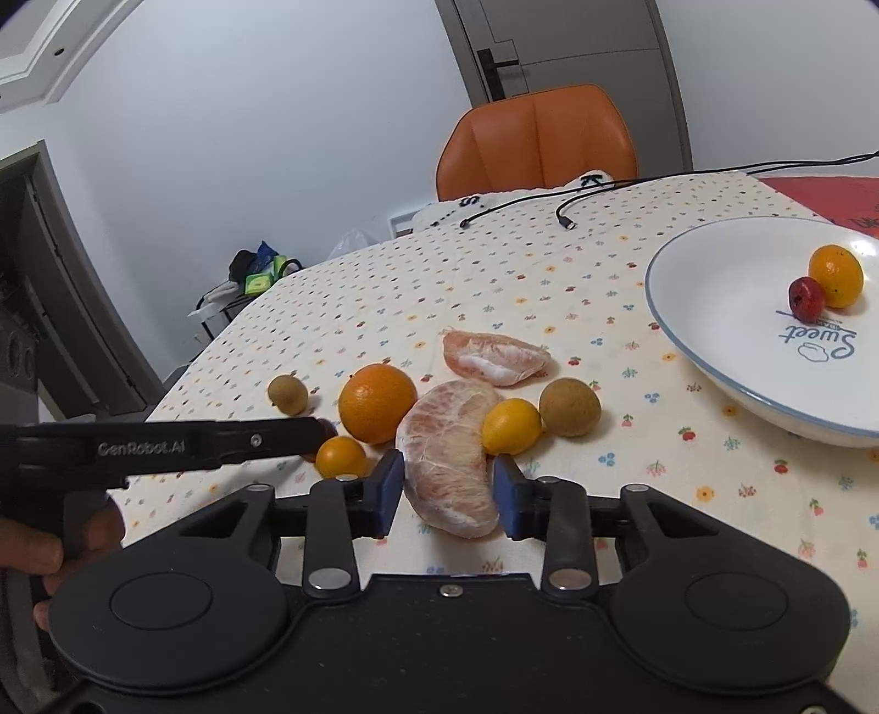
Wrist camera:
Q1. Suppose a calibration error shifted a marker from the yellow kumquat to the small orange fruit at (340, 455). In which direction is the shift, right or left?
A1. left

Q2. Measured horizontally, which side edge of the photo is a longer distance from the white plate at (714, 292): left or right?
A2. left

Q3. If the gripper were lined up over the small orange fruit at (340, 455) but meant to reach the yellow kumquat, which way should it shift in the image, right or left?
A3. right

